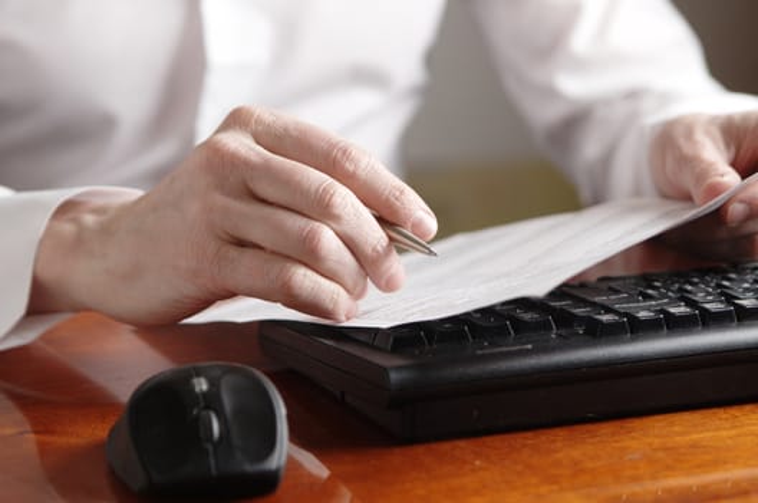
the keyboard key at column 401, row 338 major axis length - 2 centimetres
